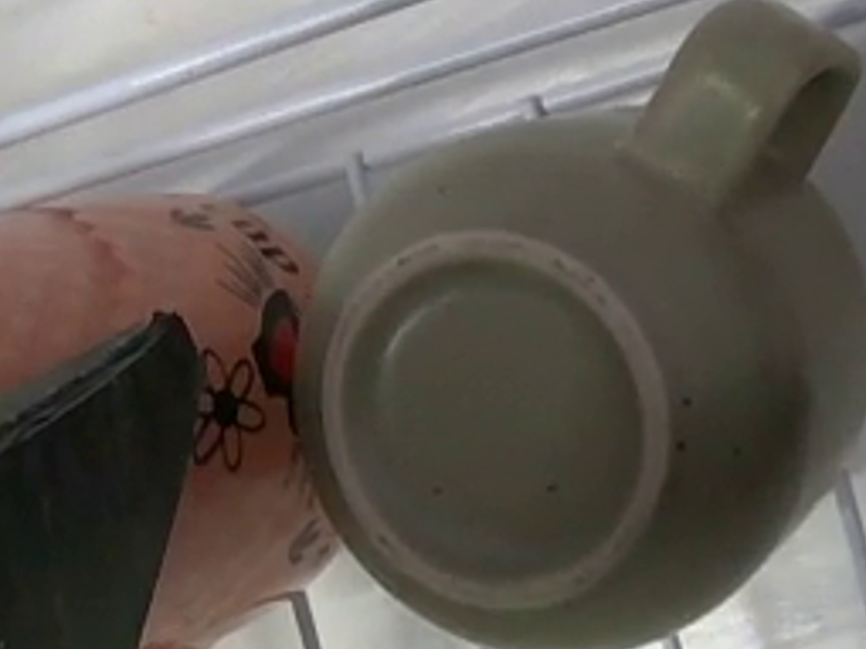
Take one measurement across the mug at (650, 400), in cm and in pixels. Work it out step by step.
Actual size: about 5.5 cm
Edge pixels: (511, 127), (742, 578)
Size in the image = sqrt((742 - 511)^2 + (578 - 127)^2) = 507 px
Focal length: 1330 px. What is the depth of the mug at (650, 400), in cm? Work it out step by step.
Depth = focal length * actual size / size in the image = 1330 * 5.5 / 507 = 14.4 cm
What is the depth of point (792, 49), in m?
0.139
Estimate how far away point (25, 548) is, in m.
0.107
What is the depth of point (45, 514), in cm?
11.2
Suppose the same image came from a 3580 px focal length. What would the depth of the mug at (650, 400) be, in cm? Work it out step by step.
Depth = focal length * actual size / size in the image = 3580 * 5.5 / 507 = 38.8 cm
